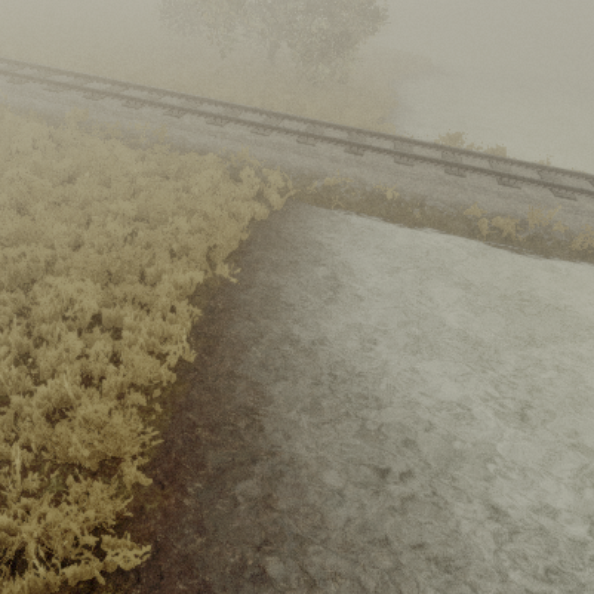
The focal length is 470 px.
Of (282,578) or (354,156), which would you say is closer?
(282,578)

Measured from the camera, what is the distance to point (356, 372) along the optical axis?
7452mm

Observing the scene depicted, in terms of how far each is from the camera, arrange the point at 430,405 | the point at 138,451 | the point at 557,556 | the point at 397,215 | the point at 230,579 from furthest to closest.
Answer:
the point at 397,215 > the point at 430,405 > the point at 557,556 > the point at 138,451 > the point at 230,579

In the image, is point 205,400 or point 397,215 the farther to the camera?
point 397,215

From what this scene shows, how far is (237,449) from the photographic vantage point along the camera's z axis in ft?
19.1

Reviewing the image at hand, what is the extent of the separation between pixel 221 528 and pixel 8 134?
36.7ft

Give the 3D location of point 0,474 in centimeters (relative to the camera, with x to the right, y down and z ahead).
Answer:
(-320, 191, 486)

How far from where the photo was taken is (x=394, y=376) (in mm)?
7578

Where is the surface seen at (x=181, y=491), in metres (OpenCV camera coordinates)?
(-1.30, 2.12, 5.21)

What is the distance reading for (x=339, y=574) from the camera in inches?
196

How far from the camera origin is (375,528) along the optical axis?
18.0 feet

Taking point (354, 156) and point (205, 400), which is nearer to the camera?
point (205, 400)

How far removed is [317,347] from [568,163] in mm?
17431

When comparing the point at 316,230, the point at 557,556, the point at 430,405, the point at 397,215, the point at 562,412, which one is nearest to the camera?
the point at 557,556

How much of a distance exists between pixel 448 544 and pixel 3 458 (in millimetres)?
4968

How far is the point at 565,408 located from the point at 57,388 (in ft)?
24.3

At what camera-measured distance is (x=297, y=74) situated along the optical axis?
2316cm

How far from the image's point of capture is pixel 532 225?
39.1 ft

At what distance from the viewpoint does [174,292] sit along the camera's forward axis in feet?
24.3

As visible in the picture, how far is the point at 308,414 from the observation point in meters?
6.56

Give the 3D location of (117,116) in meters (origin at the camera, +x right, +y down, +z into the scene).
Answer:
(-5.45, -5.48, 13.48)

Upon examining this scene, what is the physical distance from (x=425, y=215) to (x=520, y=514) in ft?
25.0

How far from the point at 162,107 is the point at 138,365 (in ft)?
35.7
